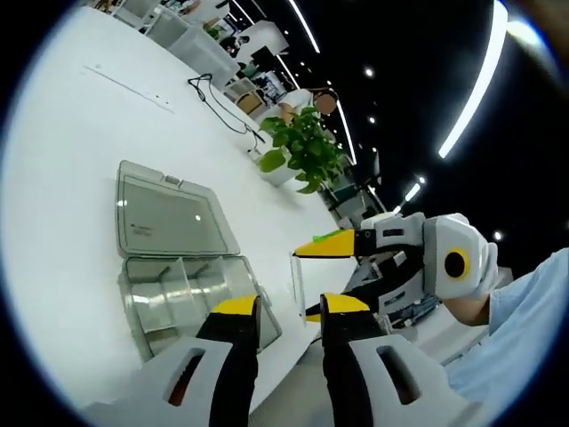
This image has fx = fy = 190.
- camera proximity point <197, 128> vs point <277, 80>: point <197, 128>
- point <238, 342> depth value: 6.0 cm
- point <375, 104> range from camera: 349.4 cm
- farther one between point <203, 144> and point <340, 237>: point <203, 144>
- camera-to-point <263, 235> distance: 41.7 cm
